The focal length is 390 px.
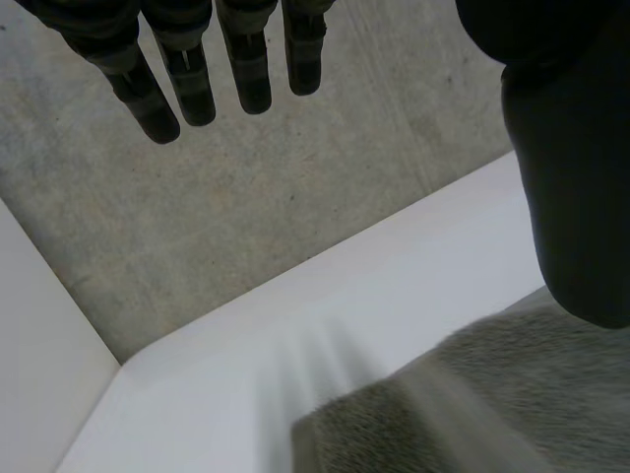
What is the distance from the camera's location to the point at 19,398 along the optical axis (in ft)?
1.299

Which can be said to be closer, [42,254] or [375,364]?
[375,364]

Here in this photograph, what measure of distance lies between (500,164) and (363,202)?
0.744ft

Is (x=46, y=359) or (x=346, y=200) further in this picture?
(x=346, y=200)

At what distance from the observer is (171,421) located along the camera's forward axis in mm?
380

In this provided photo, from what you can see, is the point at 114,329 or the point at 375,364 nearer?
the point at 375,364

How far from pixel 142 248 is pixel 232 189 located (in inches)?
6.39

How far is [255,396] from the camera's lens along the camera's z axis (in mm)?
355

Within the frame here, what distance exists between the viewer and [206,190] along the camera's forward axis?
578mm

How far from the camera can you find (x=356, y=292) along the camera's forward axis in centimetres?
45.1

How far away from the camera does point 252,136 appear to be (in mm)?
575

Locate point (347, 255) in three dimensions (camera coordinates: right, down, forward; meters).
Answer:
(0.047, 0.023, 0.564)

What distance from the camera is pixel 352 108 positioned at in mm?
592

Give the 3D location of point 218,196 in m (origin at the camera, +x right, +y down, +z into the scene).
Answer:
(-0.148, -0.065, 0.583)

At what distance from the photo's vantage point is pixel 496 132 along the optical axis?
0.641 m

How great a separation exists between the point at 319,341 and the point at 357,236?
10.31 inches

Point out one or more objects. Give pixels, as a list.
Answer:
- towel (472, 404)
